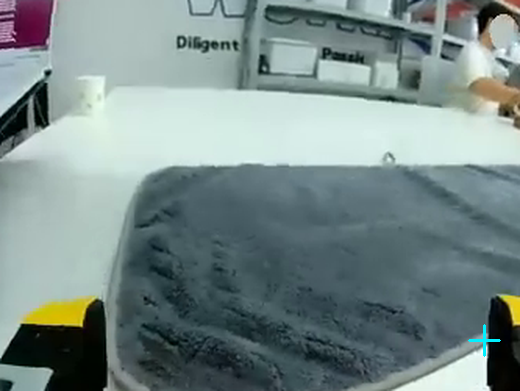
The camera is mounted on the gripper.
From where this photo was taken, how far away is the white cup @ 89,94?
63 centimetres.
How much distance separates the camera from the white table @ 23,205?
29 centimetres.
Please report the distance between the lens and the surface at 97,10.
214 centimetres.
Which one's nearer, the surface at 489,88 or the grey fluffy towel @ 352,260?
The grey fluffy towel @ 352,260.
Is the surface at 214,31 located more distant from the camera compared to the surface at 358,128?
Yes.
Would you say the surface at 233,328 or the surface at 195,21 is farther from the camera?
The surface at 195,21.
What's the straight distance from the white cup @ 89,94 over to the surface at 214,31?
221 centimetres.
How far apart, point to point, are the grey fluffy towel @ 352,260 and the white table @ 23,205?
33 centimetres.
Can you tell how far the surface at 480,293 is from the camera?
21 centimetres.
